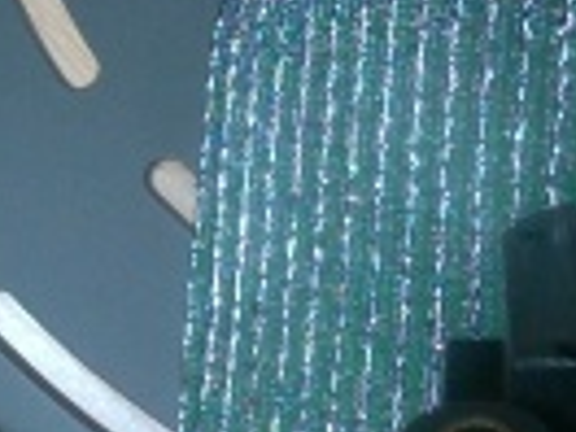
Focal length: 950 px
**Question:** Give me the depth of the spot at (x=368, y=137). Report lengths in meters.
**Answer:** 0.154

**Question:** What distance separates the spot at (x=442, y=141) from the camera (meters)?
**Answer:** 0.140

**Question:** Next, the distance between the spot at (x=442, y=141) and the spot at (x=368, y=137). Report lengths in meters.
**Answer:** 0.017

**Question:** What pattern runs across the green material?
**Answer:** It has rows of shiny, silvery lines running roughly up and down.

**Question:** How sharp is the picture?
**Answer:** Rather blurry and low resolution.

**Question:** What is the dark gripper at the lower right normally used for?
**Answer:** It is used for grasping and holding objects.

